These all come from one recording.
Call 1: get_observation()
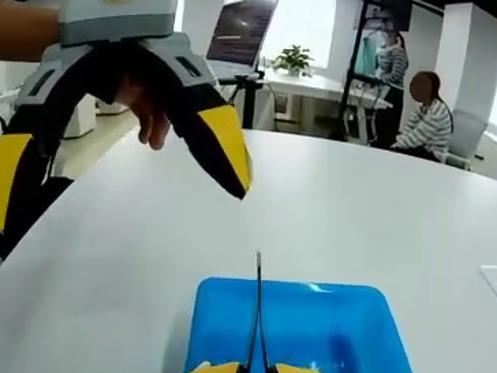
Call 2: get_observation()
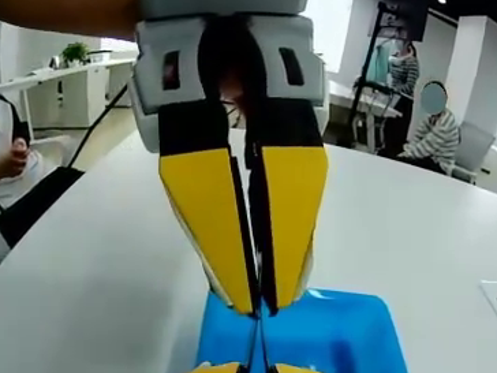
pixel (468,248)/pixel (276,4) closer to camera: pixel (276,4)
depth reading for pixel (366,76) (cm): 164.1
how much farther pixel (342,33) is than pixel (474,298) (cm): 340.4
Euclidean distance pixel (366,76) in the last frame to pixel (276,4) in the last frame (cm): 180.3
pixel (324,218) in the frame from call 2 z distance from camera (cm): 36.8
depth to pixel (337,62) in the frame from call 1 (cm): 385.9
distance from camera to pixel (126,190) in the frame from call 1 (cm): 36.9
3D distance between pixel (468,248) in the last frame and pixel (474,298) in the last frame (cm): 13.5
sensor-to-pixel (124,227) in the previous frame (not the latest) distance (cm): 29.6
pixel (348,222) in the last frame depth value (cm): 36.9
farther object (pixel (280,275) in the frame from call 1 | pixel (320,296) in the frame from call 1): pixel (280,275) in the frame from call 1
